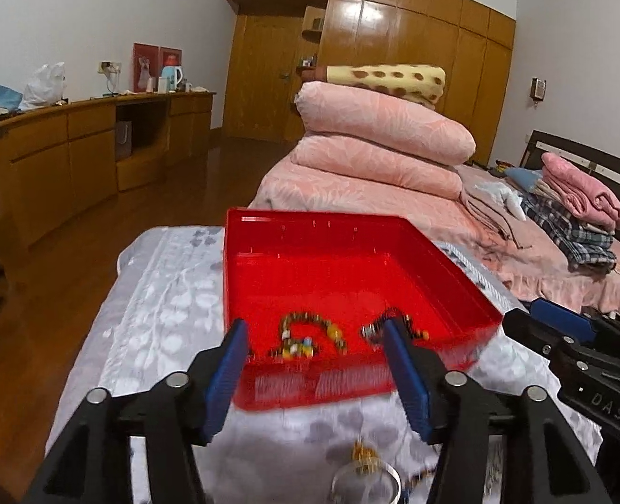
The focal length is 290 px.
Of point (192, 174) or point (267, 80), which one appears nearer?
point (192, 174)

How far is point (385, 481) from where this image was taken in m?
0.154

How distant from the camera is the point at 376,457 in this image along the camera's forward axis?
16.9 centimetres

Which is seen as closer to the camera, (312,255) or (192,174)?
(312,255)

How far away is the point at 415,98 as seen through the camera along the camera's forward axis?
2.962 ft

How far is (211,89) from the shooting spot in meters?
3.134

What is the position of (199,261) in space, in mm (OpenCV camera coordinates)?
(-139, 13, 350)

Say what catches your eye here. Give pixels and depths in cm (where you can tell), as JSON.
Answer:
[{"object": "red tray", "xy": [363, 227], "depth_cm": 40.4}, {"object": "brown beaded bracelet", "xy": [309, 336]}, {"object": "wooden sideboard", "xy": [78, 151], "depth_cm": 109.5}, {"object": "black bead string", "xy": [415, 329]}]

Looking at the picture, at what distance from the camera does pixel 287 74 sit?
3.263 m

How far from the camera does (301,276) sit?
36.3 centimetres

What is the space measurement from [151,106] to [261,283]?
2.155 metres

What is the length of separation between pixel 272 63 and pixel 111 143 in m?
2.707

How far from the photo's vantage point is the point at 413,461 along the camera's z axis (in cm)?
16.9

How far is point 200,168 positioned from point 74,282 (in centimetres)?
161.3

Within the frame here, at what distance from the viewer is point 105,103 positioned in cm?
117.6

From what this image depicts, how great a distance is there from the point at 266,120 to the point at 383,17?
79.82 inches

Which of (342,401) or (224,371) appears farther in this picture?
(342,401)

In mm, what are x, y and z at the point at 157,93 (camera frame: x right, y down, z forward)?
(-1089, -1115, 1632)
